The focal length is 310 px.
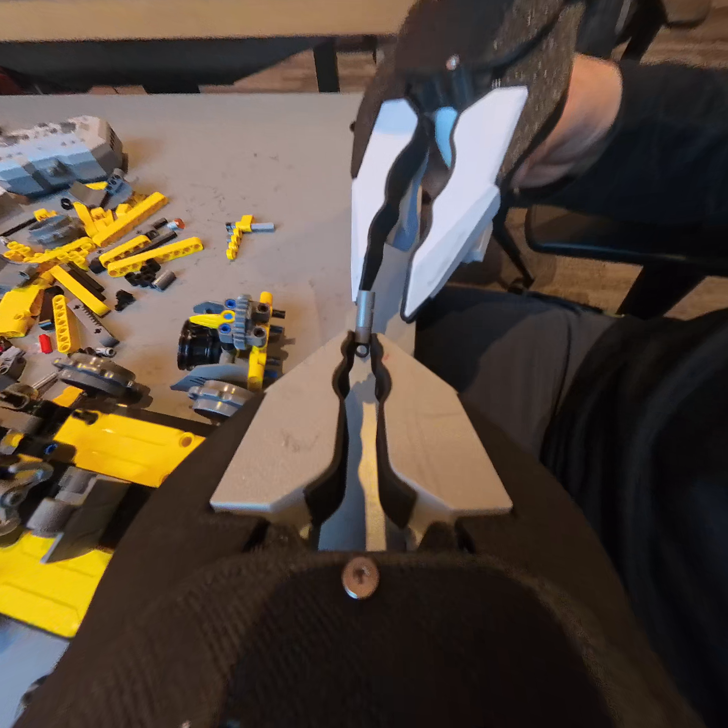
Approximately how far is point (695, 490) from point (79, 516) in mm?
251

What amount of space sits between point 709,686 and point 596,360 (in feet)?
0.67

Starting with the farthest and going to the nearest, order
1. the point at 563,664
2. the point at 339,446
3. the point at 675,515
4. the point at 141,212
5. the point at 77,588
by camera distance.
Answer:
the point at 141,212, the point at 675,515, the point at 77,588, the point at 339,446, the point at 563,664

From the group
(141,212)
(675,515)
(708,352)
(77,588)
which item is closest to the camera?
(77,588)

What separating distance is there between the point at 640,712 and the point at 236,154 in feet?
1.36

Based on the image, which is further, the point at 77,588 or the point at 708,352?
the point at 708,352

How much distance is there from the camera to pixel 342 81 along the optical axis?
1.78m

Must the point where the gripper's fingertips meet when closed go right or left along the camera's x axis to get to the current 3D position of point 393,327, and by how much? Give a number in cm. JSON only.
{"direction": "right", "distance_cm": 2.0}

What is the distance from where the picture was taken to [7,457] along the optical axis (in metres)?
0.11

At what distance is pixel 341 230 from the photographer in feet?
0.83

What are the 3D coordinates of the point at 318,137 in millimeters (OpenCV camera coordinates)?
(-48, -240, 323)

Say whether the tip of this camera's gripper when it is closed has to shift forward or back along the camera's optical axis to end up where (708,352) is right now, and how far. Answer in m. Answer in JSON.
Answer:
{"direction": "forward", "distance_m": 0.024}

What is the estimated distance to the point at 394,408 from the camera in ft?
0.29

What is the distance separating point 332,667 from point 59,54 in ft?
2.19

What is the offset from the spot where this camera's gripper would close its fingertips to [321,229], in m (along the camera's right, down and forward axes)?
(-0.035, -0.097, 0.102)

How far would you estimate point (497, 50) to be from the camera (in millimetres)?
127

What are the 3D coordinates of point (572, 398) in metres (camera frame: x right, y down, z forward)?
(0.167, 0.027, 0.244)

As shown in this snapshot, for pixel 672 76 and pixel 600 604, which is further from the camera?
pixel 672 76

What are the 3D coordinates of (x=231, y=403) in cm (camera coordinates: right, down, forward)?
(-6.3, 1.9, 14.6)

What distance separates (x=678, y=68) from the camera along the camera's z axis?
0.582 ft

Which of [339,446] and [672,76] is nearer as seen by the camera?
[339,446]

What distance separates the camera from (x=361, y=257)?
0.15 meters

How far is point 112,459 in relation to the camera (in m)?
0.13

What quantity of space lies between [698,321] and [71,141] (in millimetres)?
536

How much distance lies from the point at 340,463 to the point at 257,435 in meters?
0.02

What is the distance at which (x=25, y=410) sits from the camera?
14.6 cm

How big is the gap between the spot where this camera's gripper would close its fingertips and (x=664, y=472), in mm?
172
